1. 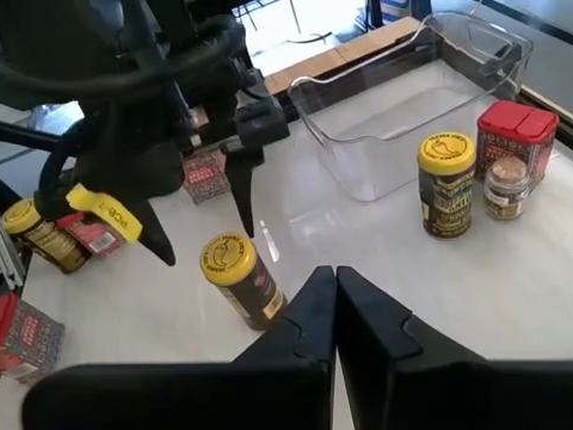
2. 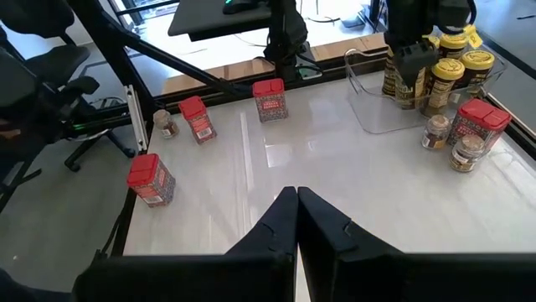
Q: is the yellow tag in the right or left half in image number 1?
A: Left
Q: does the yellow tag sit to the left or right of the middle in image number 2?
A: Right
